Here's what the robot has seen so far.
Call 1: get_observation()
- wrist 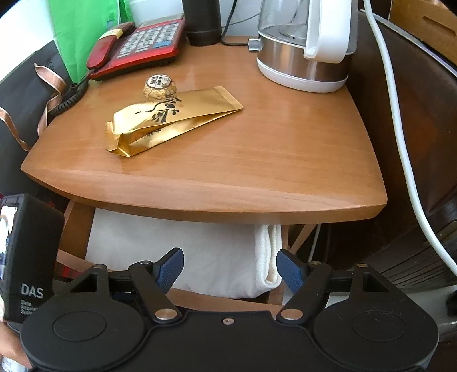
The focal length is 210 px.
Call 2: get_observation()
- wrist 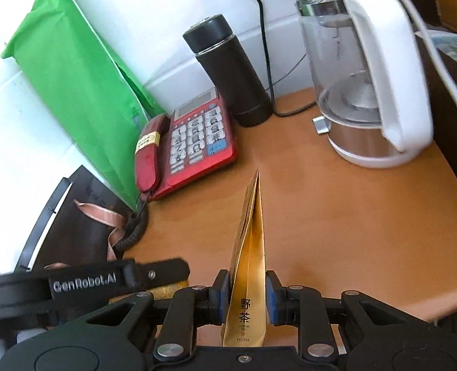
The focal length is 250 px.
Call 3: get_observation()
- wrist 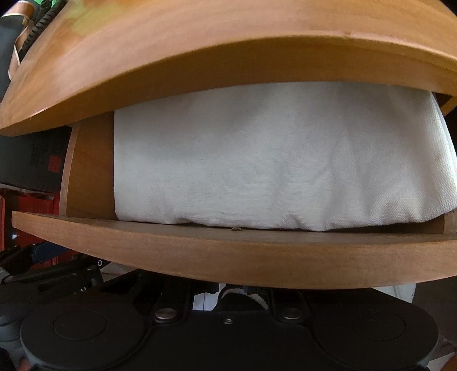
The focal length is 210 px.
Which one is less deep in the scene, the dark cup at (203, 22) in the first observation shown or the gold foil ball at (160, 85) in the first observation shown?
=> gold foil ball
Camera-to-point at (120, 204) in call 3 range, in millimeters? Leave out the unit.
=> 192
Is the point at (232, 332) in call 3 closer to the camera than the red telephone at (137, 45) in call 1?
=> Yes
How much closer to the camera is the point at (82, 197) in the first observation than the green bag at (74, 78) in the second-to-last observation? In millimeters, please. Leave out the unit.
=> 257
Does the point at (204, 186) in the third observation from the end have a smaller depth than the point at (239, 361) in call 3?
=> No
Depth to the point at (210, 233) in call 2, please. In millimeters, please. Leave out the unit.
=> 312
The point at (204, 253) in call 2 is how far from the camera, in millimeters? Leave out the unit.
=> 295
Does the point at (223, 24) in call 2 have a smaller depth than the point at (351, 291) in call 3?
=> No
